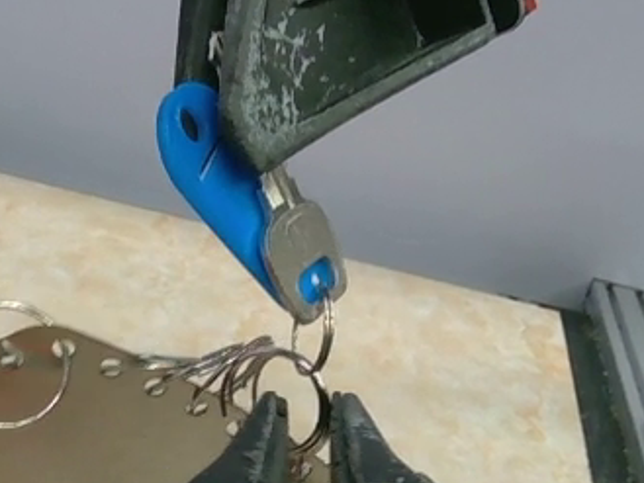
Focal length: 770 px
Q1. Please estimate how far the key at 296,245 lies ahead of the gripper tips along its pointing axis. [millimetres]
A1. 16

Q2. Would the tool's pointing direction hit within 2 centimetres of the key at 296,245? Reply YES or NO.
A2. NO

